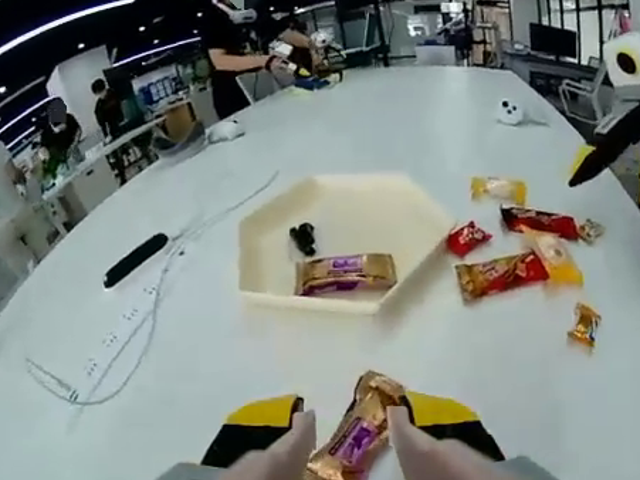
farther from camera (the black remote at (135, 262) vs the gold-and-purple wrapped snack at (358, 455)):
the black remote
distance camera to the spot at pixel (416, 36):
474.8 centimeters
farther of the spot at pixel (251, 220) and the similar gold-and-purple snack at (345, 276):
the spot at pixel (251, 220)
